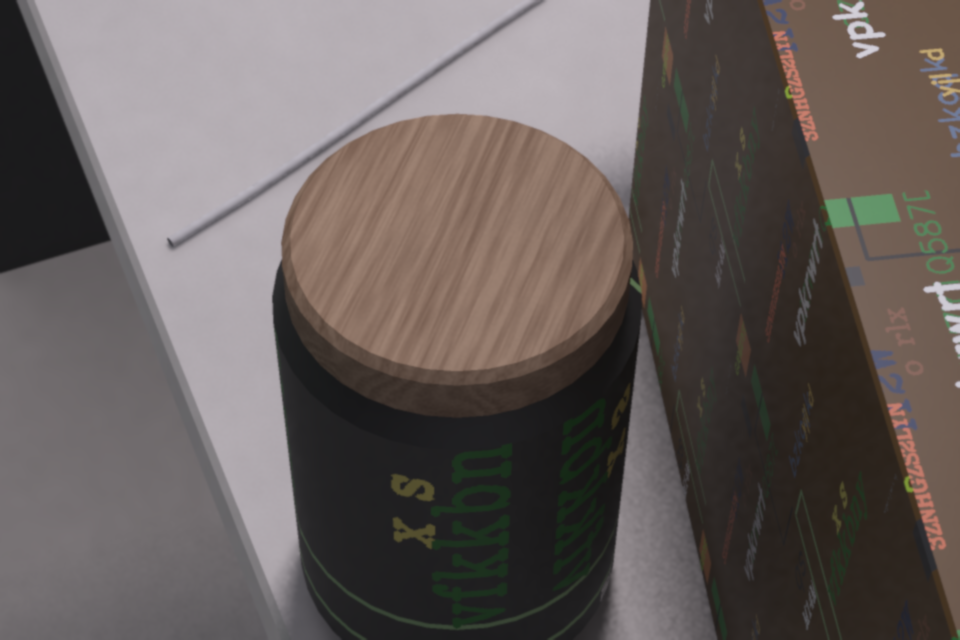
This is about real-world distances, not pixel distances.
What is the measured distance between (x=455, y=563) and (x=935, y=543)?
0.490 feet

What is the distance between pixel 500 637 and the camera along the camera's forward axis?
48.5cm

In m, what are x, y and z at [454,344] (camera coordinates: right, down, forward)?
(-0.005, 0.005, 0.412)

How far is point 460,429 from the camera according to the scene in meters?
0.420

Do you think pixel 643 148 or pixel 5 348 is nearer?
pixel 643 148

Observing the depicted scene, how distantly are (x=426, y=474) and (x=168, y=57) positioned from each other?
24.9cm

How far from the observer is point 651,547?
531mm

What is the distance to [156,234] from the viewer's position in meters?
0.592

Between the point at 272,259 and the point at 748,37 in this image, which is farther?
the point at 272,259

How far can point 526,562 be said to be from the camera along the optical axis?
18.18 inches

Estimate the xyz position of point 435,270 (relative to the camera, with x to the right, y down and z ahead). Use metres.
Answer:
(-0.009, -0.010, 0.423)

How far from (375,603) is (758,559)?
89 mm

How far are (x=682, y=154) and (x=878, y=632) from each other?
164 mm

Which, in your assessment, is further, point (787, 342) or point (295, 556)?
point (295, 556)

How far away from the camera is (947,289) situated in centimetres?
36.0

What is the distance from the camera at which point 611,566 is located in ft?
1.685

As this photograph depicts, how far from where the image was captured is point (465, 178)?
43.9 cm
